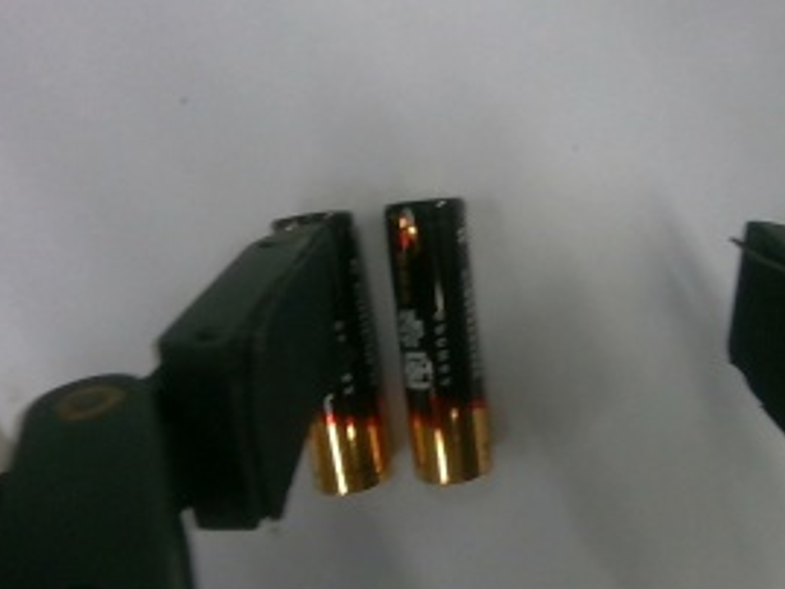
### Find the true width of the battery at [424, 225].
roughly 1.3 centimeters

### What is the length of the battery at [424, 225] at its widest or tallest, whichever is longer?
roughly 4.9 centimeters

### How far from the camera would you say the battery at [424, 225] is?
roughly 10.7 centimeters

